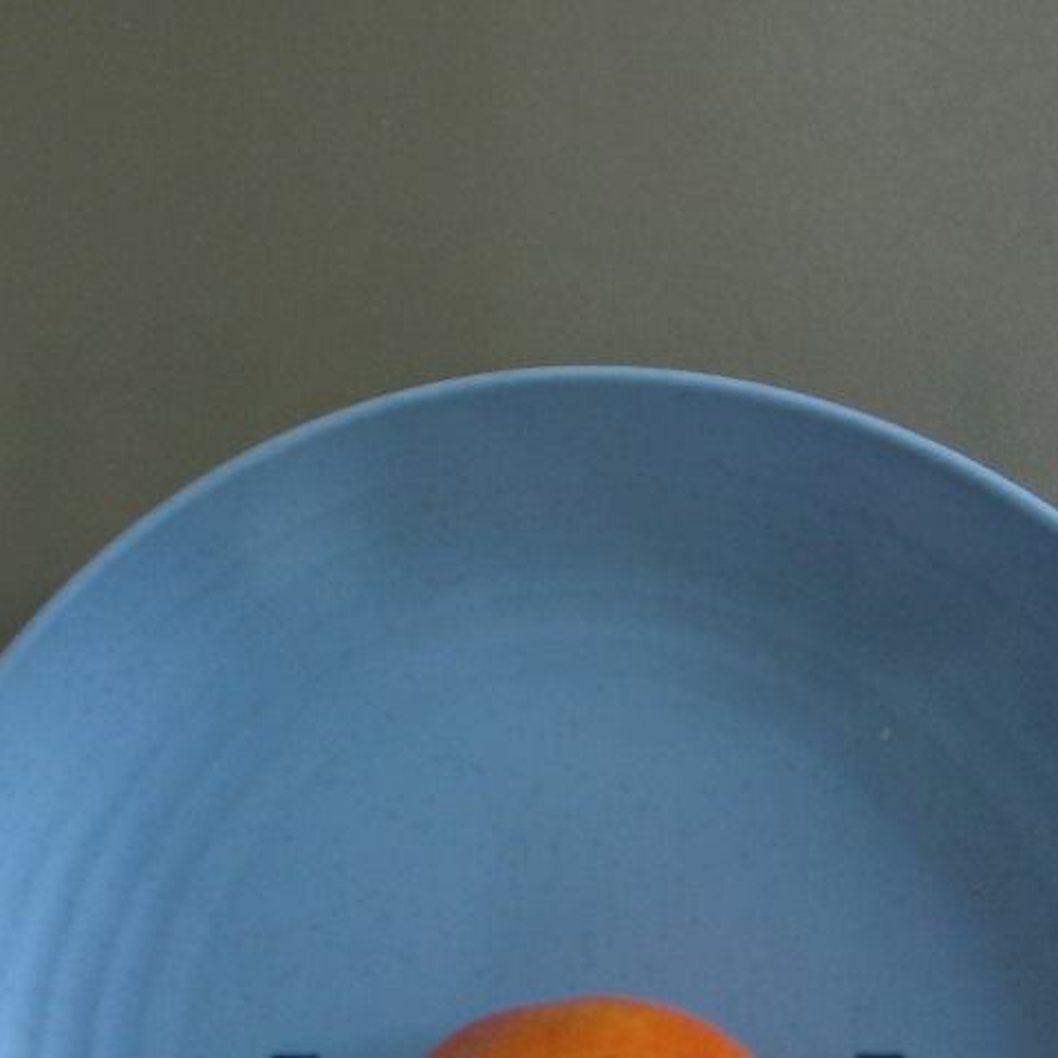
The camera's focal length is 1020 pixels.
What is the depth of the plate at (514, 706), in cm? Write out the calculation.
Actual span ≈ 10.2 cm
Edge pixels: (508, 375), (508, 1008)
Apparent span = 1008 - 375 = 633 px
Distance from the camera = focal length × actual span / apparent span = 1020 × 10.2 / 633 = 16.4 cm
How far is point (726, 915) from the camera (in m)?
0.164
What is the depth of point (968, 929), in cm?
15.7
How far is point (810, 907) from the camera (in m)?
0.162
